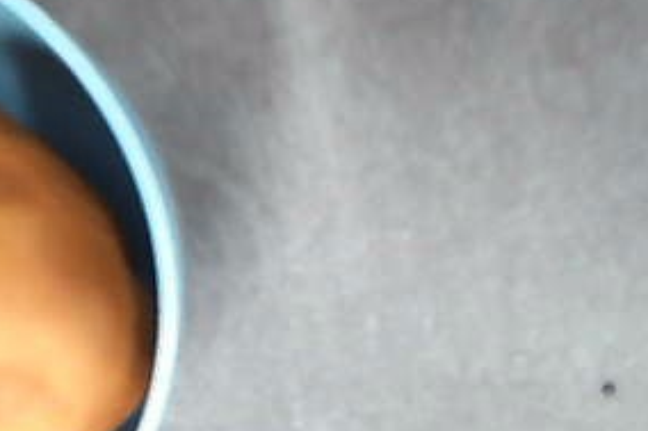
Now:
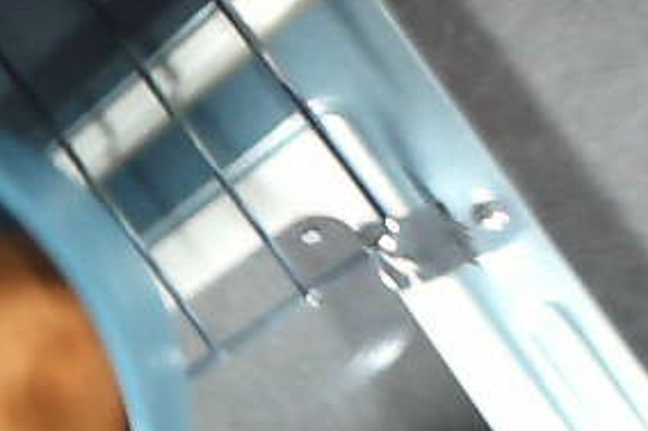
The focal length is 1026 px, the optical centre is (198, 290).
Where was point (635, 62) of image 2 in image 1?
out of view
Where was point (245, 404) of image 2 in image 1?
out of view
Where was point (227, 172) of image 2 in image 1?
out of view
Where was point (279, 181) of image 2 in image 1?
out of view
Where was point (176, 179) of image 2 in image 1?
out of view
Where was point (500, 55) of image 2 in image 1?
out of view
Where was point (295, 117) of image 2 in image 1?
out of view
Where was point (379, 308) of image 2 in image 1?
out of view
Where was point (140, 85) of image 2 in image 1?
out of view
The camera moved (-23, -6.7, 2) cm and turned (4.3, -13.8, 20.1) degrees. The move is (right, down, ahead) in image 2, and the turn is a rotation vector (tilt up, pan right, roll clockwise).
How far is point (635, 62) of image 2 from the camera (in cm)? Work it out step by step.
Same point in image 1: out of view, so can't triangulate
Estimated depth: about 23.7 cm
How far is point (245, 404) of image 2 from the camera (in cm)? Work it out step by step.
Same point in image 1: out of view, so can't triangulate
Estimated depth: about 29.5 cm
